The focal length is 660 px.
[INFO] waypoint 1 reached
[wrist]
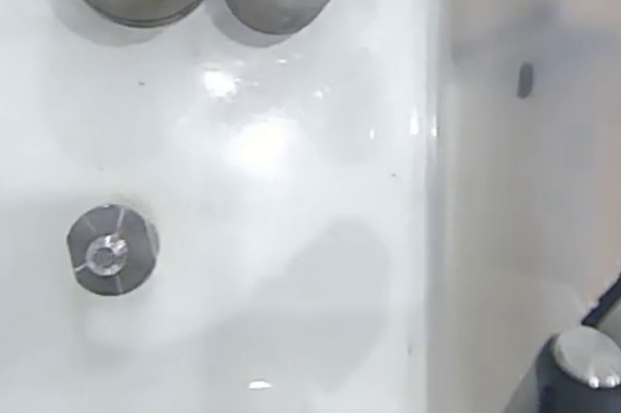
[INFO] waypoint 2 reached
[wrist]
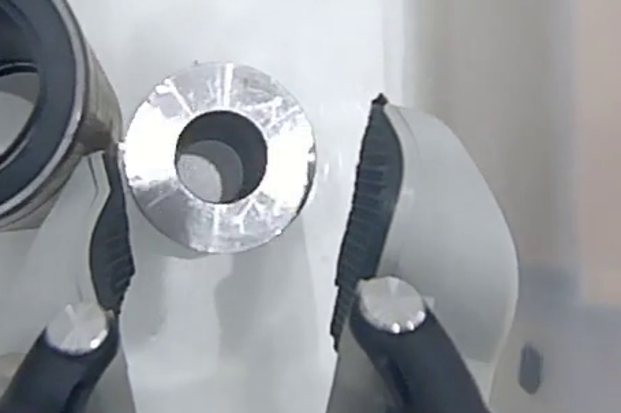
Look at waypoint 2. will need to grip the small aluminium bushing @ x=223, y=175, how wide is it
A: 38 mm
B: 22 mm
A
